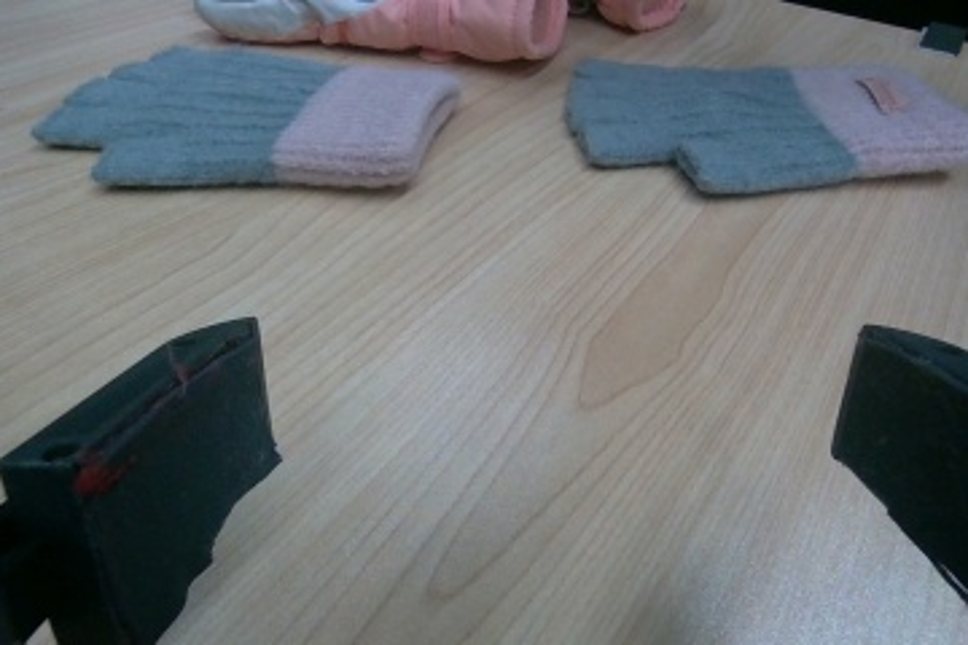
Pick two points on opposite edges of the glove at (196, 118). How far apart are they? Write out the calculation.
Physical span ≈ 15.9 cm
Endpoints: (49, 118), (447, 118)
Span in pixels = 447 − 49 = 398 px
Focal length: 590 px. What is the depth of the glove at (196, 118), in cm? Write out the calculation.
Distance = focal length × physical span / span in pixels = 590 × 15.9 / 398 = 23.6 cm
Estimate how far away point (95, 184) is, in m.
0.214
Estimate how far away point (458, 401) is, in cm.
15.0
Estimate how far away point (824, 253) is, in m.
0.199
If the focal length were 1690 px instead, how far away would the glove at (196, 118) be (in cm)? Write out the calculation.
Distance = focal length × physical span / span in pixels = 1690 × 15.9 / 398 = 67.5 cm
